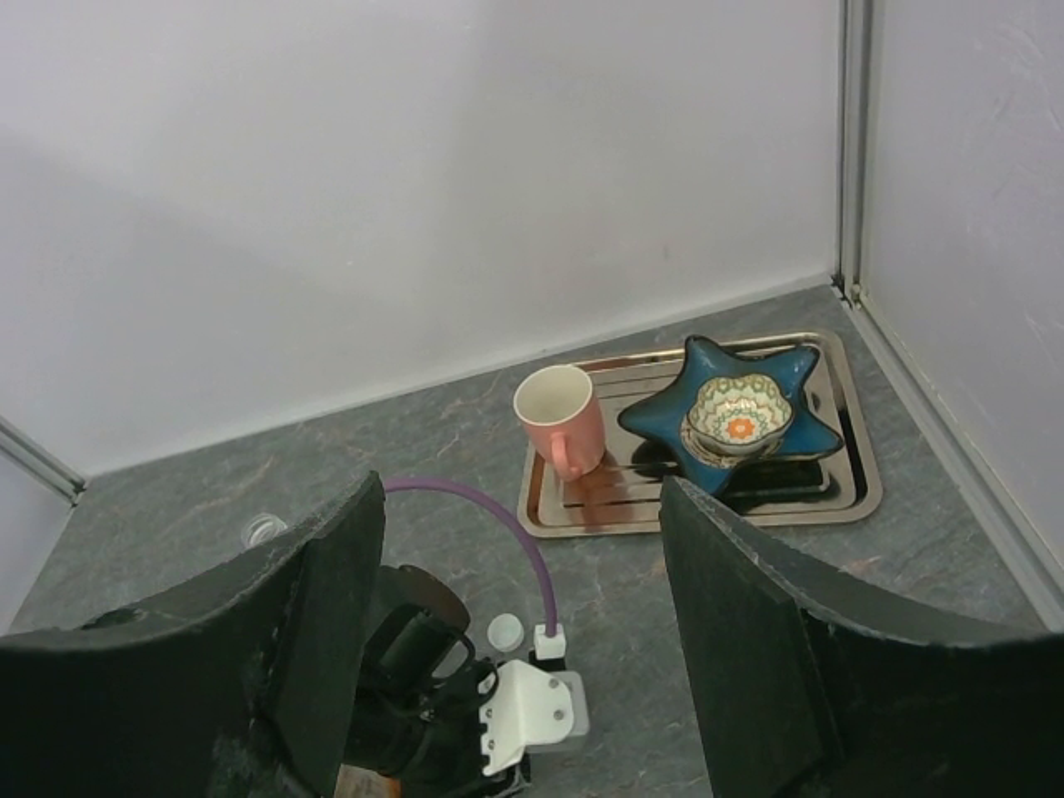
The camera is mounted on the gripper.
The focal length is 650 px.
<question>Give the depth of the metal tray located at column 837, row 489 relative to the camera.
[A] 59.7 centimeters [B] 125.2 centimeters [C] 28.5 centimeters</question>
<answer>[A]</answer>
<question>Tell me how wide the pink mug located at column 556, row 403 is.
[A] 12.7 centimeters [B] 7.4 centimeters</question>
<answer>[B]</answer>
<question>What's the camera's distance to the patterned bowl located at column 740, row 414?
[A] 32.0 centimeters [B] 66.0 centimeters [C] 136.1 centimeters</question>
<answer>[B]</answer>
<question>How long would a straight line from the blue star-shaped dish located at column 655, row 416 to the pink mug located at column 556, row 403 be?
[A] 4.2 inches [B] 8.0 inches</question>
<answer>[A]</answer>
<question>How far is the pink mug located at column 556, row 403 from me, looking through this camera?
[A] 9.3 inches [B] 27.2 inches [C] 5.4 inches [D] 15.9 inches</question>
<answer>[B]</answer>
